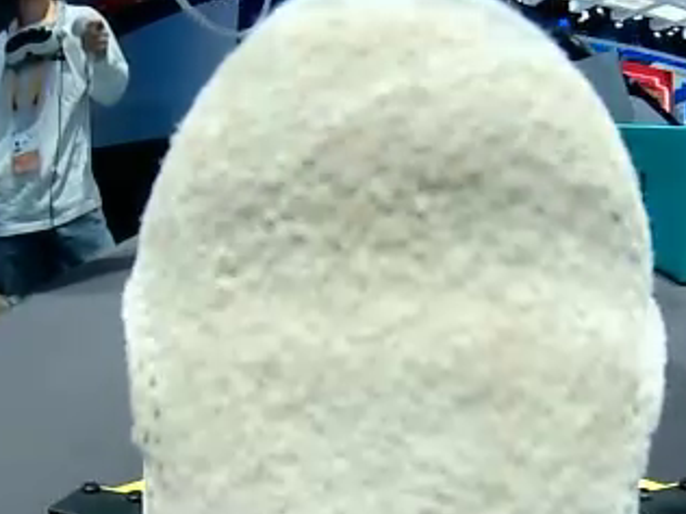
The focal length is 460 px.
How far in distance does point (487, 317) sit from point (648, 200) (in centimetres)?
43.6

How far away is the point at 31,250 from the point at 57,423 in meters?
1.275

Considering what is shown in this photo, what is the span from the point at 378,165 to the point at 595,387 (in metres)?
0.038

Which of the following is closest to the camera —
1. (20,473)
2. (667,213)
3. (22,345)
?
(20,473)

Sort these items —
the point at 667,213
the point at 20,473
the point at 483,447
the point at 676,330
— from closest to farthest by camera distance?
1. the point at 483,447
2. the point at 20,473
3. the point at 676,330
4. the point at 667,213

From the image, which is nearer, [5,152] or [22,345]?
[22,345]

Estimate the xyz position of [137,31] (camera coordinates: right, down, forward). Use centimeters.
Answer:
(-132.2, -144.8, 247.6)

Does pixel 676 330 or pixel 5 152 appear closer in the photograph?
pixel 676 330

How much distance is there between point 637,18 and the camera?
462.7cm

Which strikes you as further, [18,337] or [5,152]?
[5,152]

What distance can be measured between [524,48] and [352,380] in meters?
0.050

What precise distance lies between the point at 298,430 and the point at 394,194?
0.097ft

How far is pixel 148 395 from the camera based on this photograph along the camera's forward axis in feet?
0.180

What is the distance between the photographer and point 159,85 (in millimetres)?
2511

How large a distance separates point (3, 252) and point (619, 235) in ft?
4.964

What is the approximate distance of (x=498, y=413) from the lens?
4.8cm

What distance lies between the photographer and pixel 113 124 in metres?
2.548

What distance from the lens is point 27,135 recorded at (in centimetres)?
112.3

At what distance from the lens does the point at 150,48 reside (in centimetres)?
248.5

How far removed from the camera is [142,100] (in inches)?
99.34

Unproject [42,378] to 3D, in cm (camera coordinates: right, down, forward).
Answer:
(-18.2, 6.6, 22.6)

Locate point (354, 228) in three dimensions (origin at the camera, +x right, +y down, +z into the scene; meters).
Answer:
(0.001, -0.003, 0.053)

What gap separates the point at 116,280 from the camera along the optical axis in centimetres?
41.1
